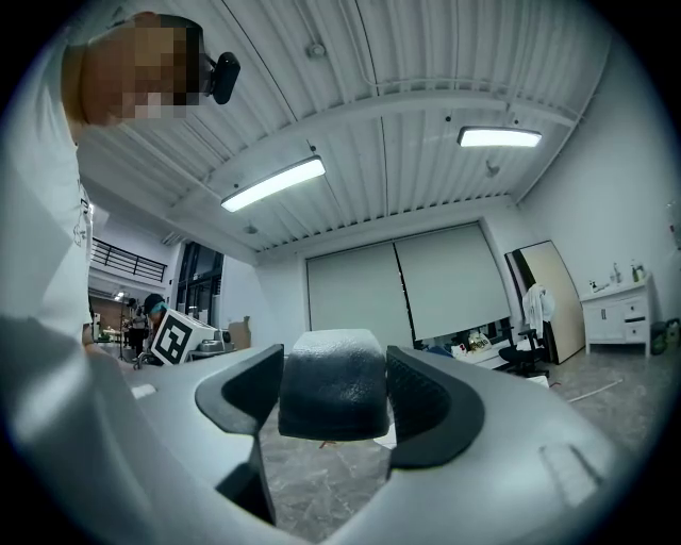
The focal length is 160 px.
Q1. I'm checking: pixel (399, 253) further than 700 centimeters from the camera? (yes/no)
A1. no

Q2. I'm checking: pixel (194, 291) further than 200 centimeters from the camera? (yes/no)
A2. yes

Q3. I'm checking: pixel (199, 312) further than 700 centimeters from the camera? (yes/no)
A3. no

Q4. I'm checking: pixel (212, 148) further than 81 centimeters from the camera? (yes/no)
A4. yes

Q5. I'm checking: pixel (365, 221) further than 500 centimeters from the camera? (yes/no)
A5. no

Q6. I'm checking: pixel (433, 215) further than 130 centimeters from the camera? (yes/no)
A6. yes

